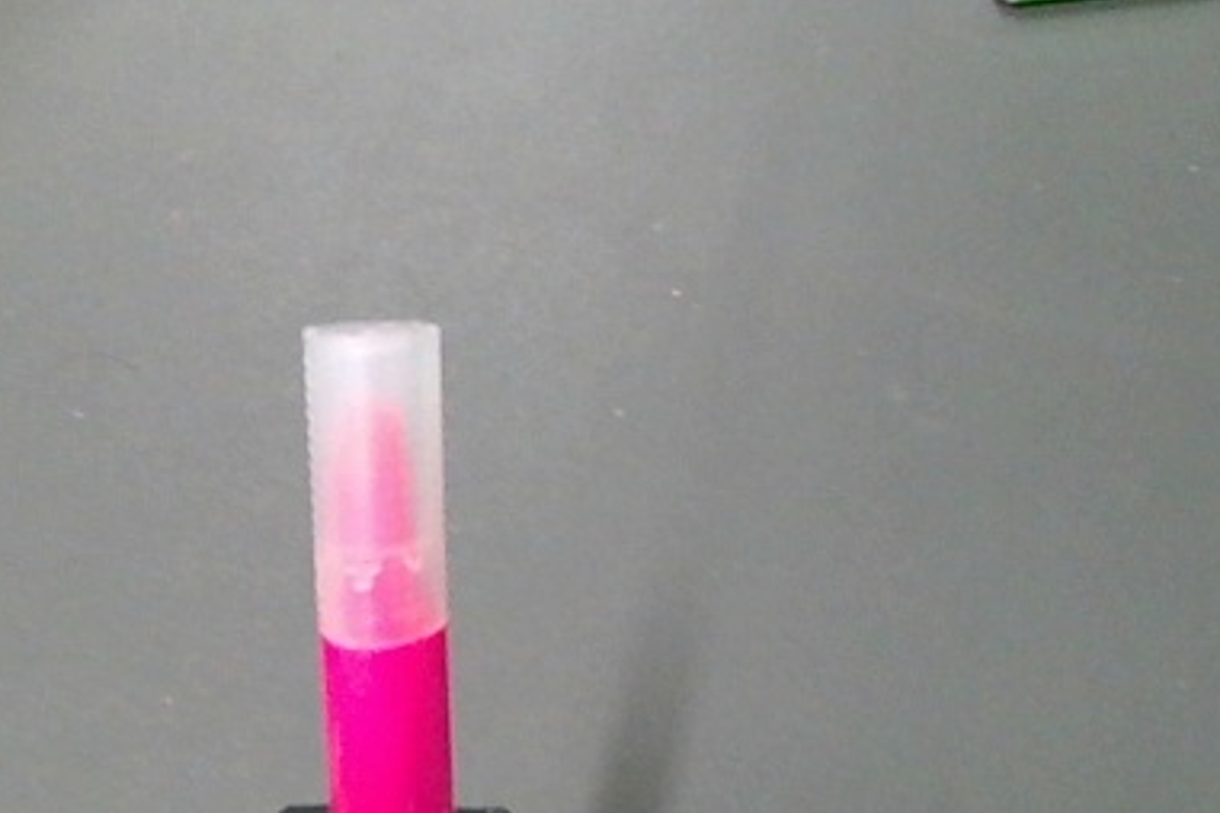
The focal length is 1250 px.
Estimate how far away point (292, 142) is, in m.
0.41
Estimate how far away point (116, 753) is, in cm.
28.4
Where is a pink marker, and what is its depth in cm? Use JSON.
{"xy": [373, 376], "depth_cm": 13.4}
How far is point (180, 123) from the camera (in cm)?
40.8
